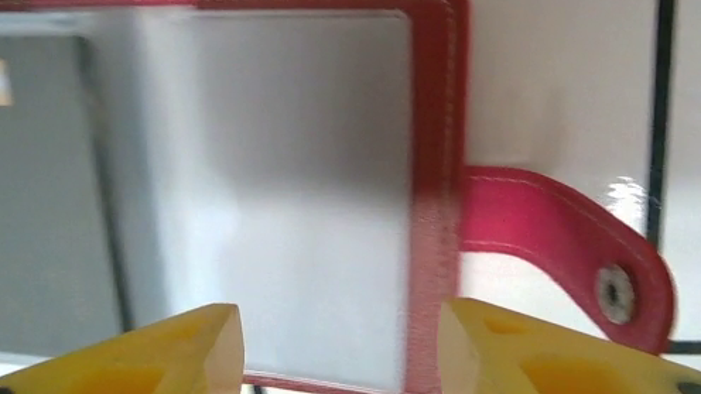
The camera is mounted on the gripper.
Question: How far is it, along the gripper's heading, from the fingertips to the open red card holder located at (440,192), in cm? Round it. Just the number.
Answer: 4

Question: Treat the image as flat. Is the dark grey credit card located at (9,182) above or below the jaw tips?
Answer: Above

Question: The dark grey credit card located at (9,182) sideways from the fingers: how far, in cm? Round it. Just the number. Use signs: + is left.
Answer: 8

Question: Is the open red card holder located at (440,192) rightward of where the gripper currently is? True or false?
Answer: True

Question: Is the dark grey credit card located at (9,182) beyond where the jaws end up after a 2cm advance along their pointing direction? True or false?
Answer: True

